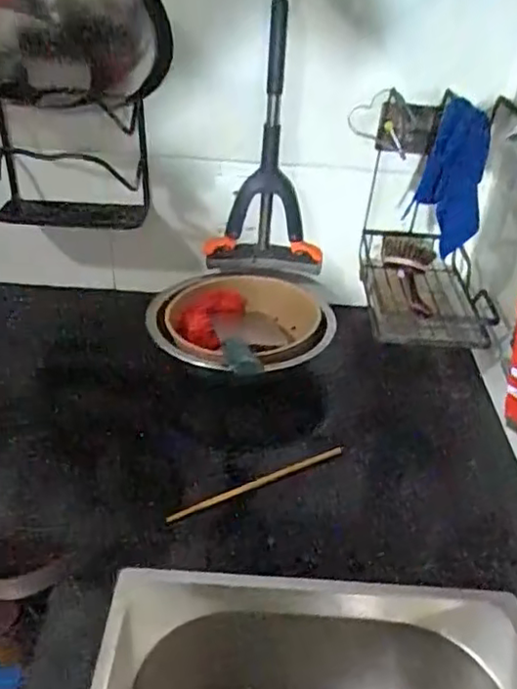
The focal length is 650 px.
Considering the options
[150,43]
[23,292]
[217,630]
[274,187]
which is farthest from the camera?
[23,292]

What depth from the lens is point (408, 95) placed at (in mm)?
917

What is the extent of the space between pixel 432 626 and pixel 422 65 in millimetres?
701

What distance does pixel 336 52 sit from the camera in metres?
0.850

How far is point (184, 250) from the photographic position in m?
1.040

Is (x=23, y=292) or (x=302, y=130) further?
(x=23, y=292)

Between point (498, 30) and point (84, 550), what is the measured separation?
947 mm

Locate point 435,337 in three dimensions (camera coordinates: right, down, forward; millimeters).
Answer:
(236, -9, 867)

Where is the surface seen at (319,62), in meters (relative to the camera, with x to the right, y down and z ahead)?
(0.077, -0.359, 0.850)

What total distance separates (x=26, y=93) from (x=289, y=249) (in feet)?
1.362

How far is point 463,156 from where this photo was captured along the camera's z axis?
805 mm

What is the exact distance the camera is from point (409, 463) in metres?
0.847

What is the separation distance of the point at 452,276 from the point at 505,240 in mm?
100

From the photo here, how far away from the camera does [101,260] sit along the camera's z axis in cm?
105.0

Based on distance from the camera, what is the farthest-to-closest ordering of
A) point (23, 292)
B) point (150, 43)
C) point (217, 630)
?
point (23, 292) → point (150, 43) → point (217, 630)

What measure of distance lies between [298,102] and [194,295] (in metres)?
0.307

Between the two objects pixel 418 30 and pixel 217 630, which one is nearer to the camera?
pixel 217 630

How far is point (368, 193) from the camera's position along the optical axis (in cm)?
100.6

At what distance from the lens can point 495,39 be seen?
2.897 ft

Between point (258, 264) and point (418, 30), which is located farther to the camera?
point (258, 264)

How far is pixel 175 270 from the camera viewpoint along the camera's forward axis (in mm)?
1060

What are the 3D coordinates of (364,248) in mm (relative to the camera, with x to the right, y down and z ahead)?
(169, -153, 1050)

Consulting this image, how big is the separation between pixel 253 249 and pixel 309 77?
26.9 centimetres
